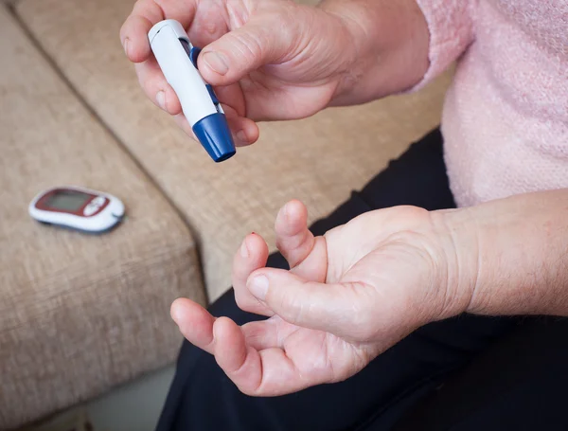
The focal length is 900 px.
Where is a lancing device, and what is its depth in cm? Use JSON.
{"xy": [191, 88], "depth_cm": 53.0}
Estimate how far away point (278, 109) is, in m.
0.625
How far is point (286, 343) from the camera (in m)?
0.525
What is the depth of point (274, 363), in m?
0.503
